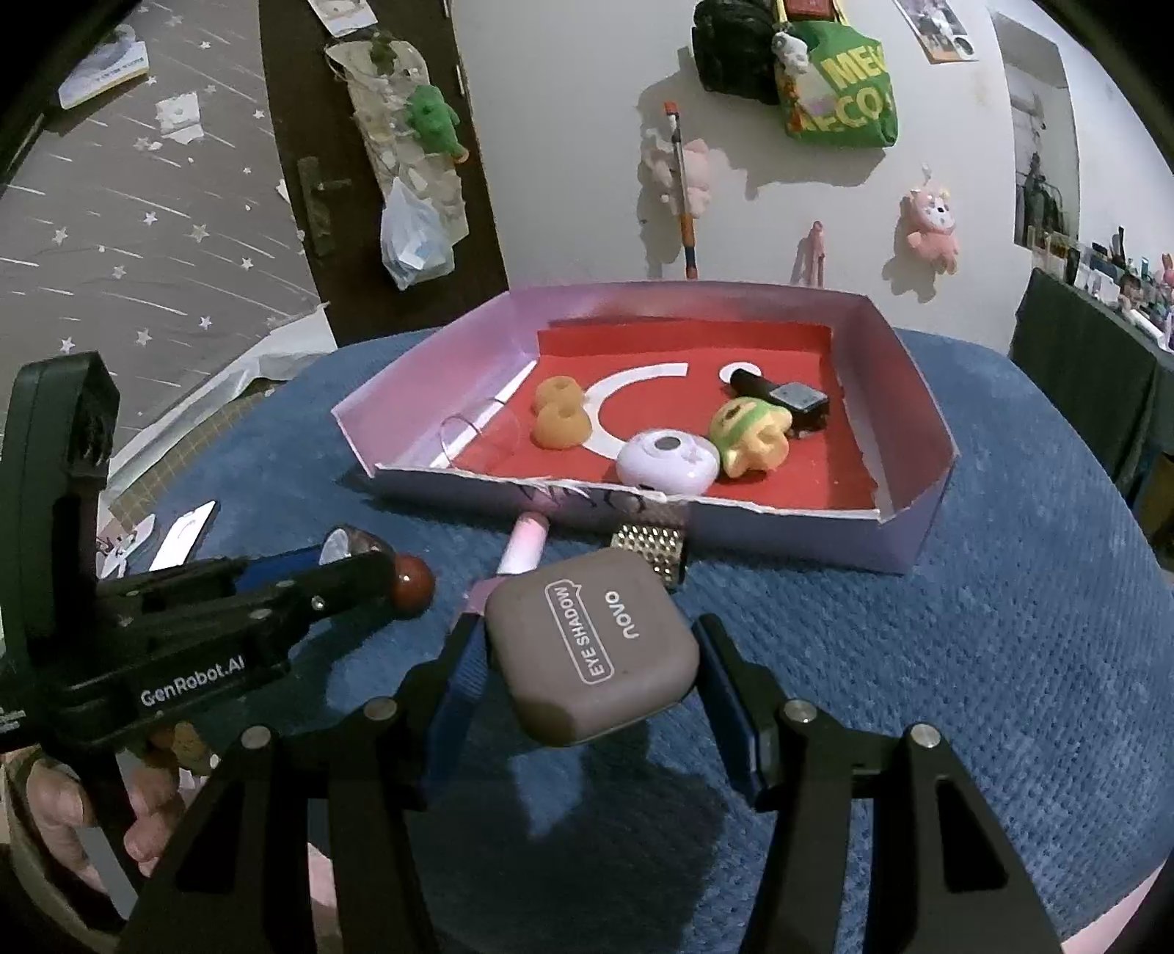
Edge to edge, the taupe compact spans 4.6cm.
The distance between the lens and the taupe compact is 10.4cm.
